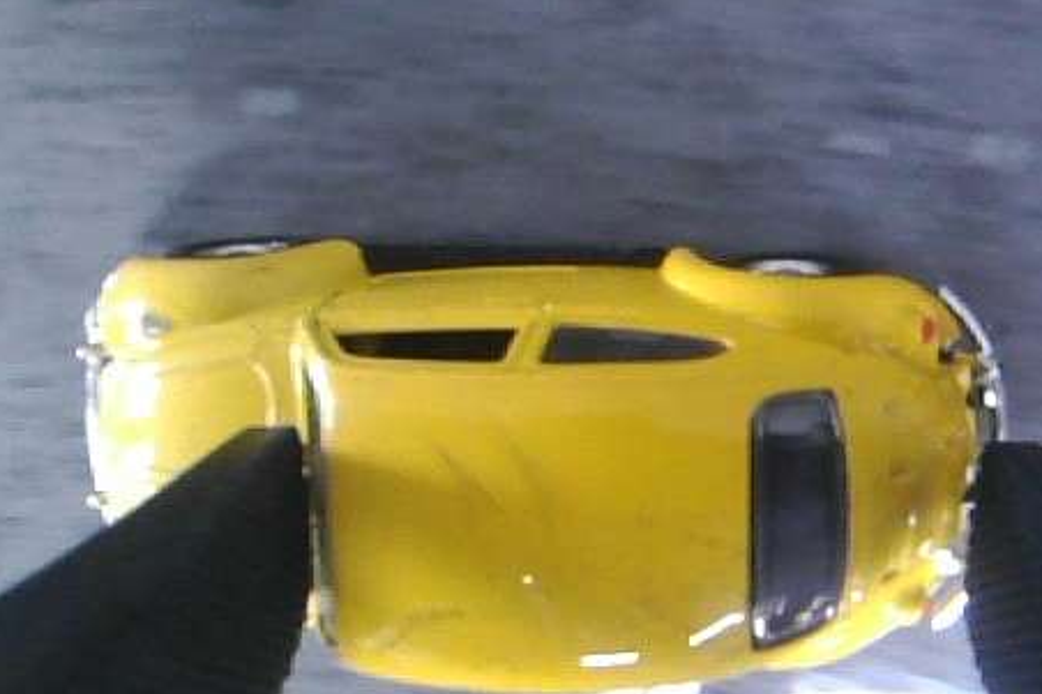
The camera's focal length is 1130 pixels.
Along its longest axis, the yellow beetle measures 9.5 cm.
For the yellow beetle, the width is 4.8 cm.
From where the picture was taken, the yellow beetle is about 11.0 cm away.
